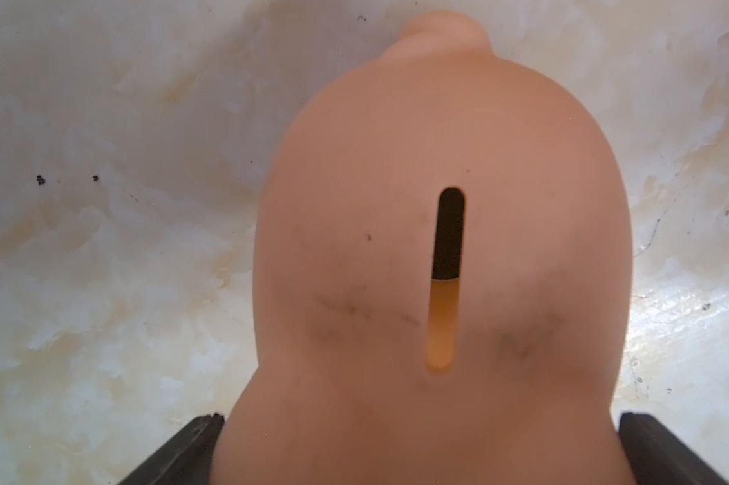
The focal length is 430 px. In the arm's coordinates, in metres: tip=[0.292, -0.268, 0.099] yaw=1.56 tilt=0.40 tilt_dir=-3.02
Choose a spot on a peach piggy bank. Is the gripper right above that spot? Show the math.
Peach piggy bank: at (375, 245)
Where the gripper would land: (428, 308)
Gap right in the picture ≈ -0.007 m
Gap up in the picture ≈ 0.043 m
Picture right, in the arm's axes = (cos(yaw), sin(yaw)) = (cos(1.56), sin(1.56)) = (0.011, 1.000)
Picture up, in the arm's axes = (-sin(yaw), cos(yaw)) = (-1.000, 0.011)
Move = gap right * picture right + gap up * picture up = -0.007 * (0.011, 1.000) + 0.043 * (-1.000, 0.011) = (-0.043, -0.007) m
Target = tip + move = (0.292, -0.268) + (-0.043, -0.007) = (0.249, -0.275) m
Distance to move = sqrt((-0.043)^2 + (-0.007)^2) = 0.044 m
Lined up (within 0.02 m)? 0.044 >= 0.02, so no
